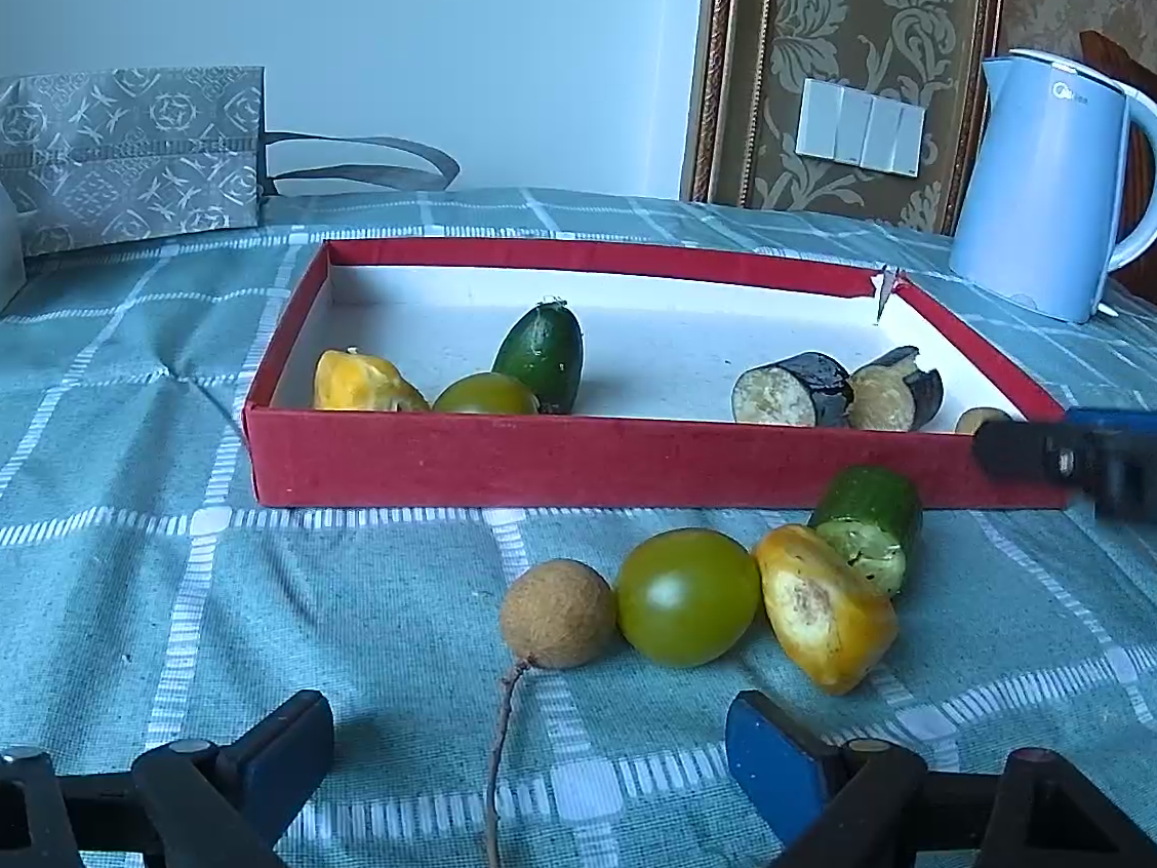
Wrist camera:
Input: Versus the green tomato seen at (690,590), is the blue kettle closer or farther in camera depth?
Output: Farther
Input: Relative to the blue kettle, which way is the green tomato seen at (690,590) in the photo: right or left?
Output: Left
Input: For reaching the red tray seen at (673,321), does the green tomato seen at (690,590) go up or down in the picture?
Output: Up
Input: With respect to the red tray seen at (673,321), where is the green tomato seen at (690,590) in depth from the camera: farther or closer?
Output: Closer
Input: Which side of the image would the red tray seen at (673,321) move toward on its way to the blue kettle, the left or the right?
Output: Right
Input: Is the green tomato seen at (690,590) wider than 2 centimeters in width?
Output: Yep
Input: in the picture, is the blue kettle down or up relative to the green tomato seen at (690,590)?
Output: Up
